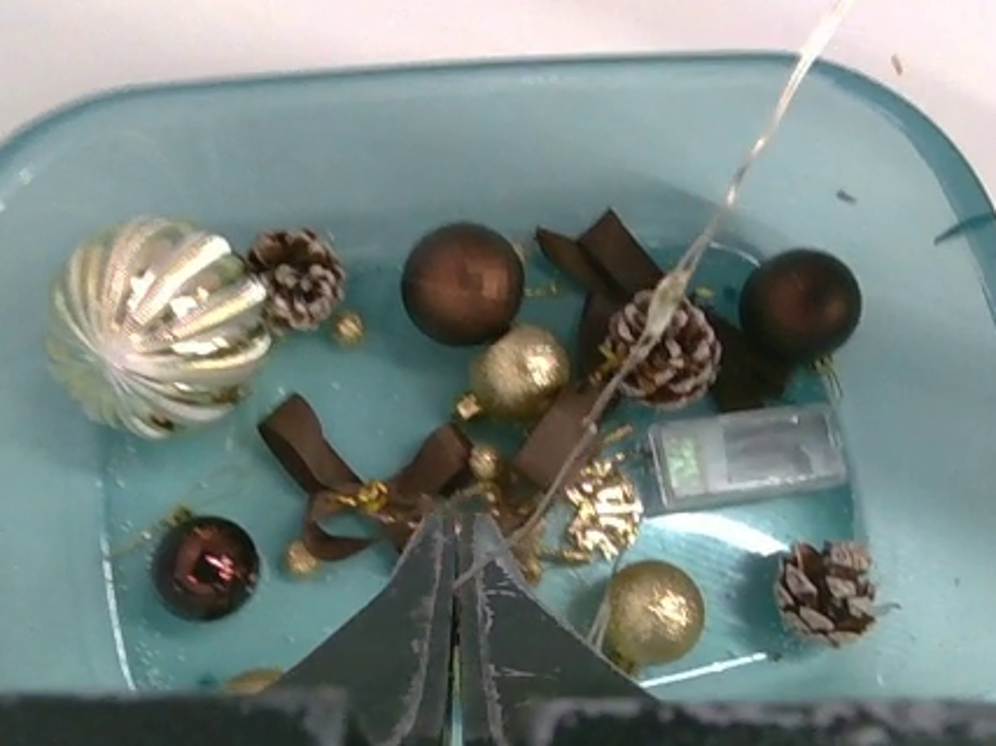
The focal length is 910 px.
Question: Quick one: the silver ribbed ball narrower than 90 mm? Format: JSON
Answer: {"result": true}

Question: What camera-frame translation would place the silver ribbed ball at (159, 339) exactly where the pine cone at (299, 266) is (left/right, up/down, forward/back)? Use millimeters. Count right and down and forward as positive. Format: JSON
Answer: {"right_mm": 35, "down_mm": -32, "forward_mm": 52}

